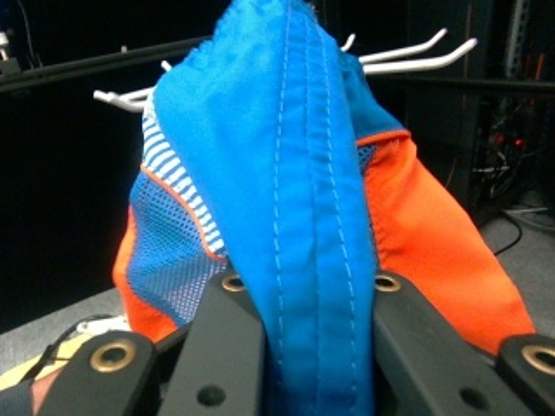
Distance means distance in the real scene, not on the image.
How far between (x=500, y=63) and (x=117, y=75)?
5.651 ft

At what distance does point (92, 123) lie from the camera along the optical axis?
1.193 meters

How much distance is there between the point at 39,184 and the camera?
1.180 metres

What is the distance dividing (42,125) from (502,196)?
2.026 metres

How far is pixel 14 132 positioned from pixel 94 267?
0.581m

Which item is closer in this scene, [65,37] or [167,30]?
[65,37]

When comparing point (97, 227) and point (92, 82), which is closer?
point (92, 82)

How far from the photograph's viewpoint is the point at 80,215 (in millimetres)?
1304

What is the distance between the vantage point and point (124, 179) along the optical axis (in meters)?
1.335

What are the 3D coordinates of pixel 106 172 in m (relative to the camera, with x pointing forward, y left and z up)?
(1.290, 0.604, 0.126)

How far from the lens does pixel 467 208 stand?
173.5 cm

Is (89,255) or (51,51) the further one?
(89,255)

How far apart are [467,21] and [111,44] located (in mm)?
1201

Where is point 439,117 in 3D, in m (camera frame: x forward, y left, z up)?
(1.562, -0.649, 0.367)

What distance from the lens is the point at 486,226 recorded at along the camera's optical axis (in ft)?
6.272

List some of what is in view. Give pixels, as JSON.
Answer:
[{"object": "blue fabric", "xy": [292, 200]}]

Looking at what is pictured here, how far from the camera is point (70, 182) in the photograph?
123.5cm

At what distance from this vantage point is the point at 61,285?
137.9 centimetres
